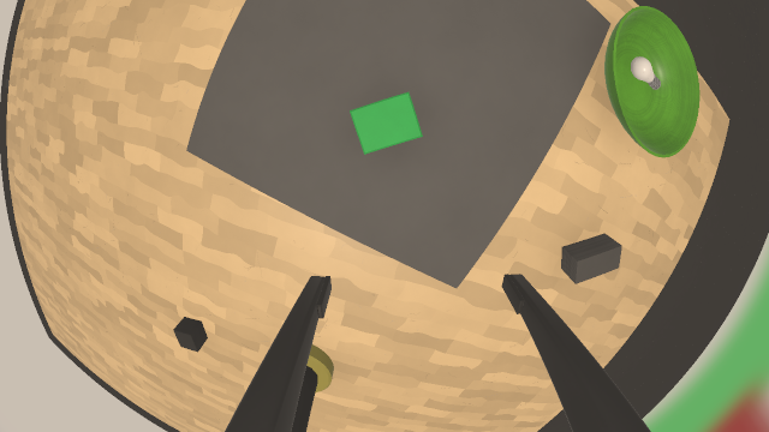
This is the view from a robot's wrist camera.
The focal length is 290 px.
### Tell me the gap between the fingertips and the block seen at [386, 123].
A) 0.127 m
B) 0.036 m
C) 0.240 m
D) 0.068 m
A) 0.127 m

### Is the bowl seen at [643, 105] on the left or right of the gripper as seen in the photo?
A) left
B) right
B) right

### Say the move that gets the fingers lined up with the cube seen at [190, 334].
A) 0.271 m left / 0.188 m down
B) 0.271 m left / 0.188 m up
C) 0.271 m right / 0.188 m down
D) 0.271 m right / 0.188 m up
A) 0.271 m left / 0.188 m down

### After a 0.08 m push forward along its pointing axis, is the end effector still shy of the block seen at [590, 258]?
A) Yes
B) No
A) Yes

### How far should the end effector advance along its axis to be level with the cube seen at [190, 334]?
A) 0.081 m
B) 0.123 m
B) 0.123 m

